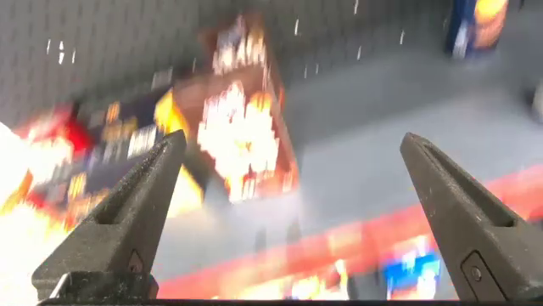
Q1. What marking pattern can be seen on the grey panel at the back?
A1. It has rows of small slots or holes.

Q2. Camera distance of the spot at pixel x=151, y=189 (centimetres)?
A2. I'd say 8.3 cm.

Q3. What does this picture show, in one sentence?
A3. A blurry view past two dark gripper fingers shows colourful packages on a grey shelf with a perforated back panel.

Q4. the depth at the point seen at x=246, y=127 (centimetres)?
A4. I'd say 26.3 cm.

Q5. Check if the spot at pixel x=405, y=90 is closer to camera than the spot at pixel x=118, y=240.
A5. No.

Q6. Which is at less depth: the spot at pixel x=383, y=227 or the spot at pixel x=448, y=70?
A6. the spot at pixel x=383, y=227

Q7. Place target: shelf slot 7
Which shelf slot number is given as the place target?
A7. The place target is shelf slot 7.

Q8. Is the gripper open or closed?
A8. The gripper is open, with its two fingers spread apart.

